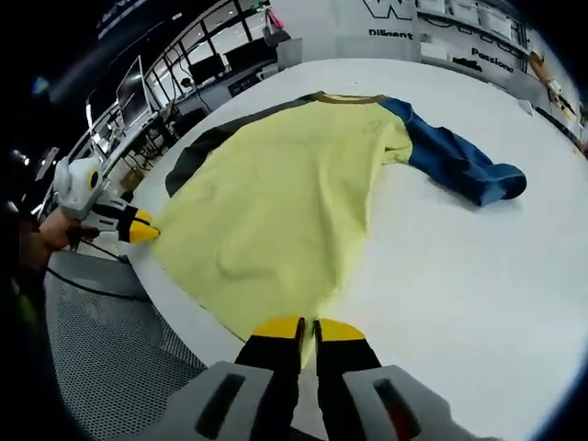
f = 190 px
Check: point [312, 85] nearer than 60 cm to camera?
yes

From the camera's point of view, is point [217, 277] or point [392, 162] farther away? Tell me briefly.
I'd go with point [392, 162].

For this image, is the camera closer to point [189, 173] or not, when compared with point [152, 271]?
no

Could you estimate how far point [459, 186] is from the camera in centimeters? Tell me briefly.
Approximately 14.3 cm.

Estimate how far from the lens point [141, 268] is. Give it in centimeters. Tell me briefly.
It's roughly 19.9 cm from the lens.

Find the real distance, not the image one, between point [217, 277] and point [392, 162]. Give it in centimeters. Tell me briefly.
Roughly 21.3 cm.

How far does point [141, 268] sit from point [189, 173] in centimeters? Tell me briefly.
17.5 cm or so.

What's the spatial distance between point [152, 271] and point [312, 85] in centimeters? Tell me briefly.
About 54.7 cm, straight-line.

